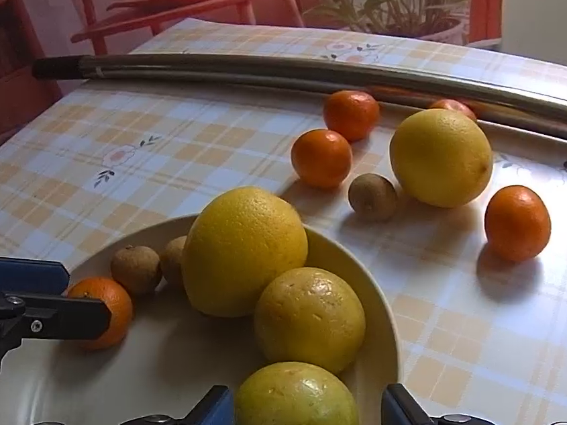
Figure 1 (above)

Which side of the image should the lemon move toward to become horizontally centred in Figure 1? left
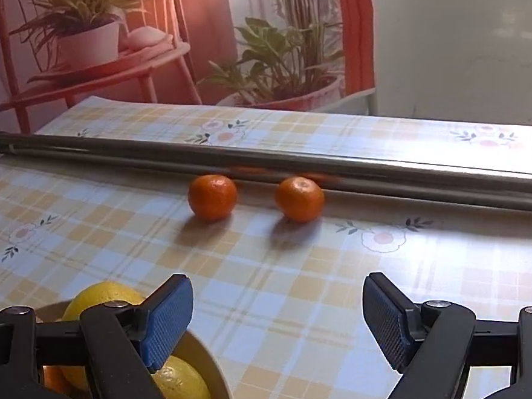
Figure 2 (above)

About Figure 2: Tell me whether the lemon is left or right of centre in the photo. left
